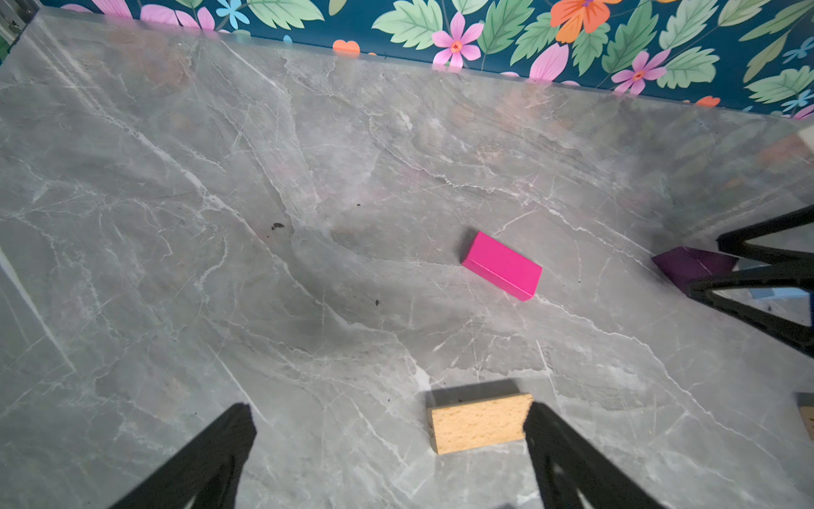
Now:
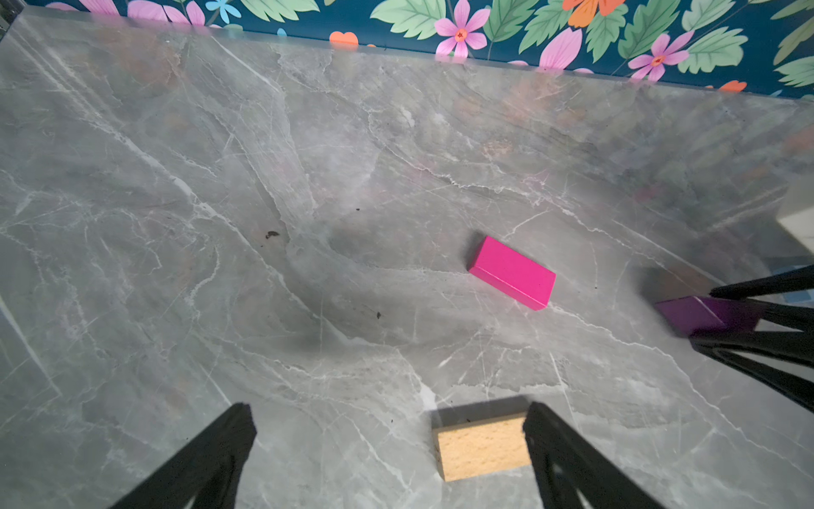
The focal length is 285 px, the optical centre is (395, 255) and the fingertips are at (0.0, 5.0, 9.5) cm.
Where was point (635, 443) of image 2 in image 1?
[614, 424]
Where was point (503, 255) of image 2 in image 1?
[494, 250]
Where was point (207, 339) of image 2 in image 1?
[215, 322]
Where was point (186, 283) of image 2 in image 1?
[196, 269]
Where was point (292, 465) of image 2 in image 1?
[295, 439]
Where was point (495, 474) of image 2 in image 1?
[484, 449]
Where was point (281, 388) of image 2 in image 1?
[285, 368]
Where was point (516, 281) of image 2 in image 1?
[506, 274]
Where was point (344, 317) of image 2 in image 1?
[344, 304]
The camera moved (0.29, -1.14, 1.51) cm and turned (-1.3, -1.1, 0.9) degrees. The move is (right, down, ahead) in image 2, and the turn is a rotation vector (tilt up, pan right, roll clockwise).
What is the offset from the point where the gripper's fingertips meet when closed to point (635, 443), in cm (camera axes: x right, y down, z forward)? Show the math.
Same point in image 1: (614, 424)
Lens distortion: small
With the camera's turn undone = (614, 424) rotated by (1.3, 1.1, -0.9) degrees = (622, 414)
Shift in y = 414 - 443 = -29 px
Pixels from centre = 414 - 255 = 159 px
Depth = (focal length · move down - pixels from centre · move ahead) / shift = (285 · (-1.14) - 159 · 1.51) / (-29) = (-324.9 - 240.09) / (-29) = -564.99 / (-29) = 19.5 cm
Right of the camera ≈ 16.5 cm
Down from the camera ≈ 12.0 cm
Offset = (right, down, depth) - fingertips = (16.5, 12.0, 19.5) - (0.0, 5.0, 9.5) = (16.5, 7.0, 10.0) cm
If I closed now, would that point be between the fingertips? no
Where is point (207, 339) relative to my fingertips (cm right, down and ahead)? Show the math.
Same point in image 1: (215, 322)
Lens distortion: small
With the camera's turn undone = (215, 322) rotated by (1.3, 1.1, -0.9) degrees = (224, 317)
Shift in y = 317 - 339 = -22 px
Pixels from centre = 317 - 255 = 62 px
Depth = (focal length · move down - pixels from centre · move ahead) / shift = (285 · (-1.14) - 62 · 1.51) / (-22) = (-324.9 - 93.62) / (-22) = -418.52 / (-22) = 19.0 cm
Right of the camera ≈ -12.5 cm
Down from the camera ≈ 5.3 cm
Offset = (right, down, depth) - fingertips = (-12.5, 5.3, 19.0) - (0.0, 5.0, 9.5) = (-12.5, 0.3, 9.5) cm
If I closed now, would that point be between the fingertips? no
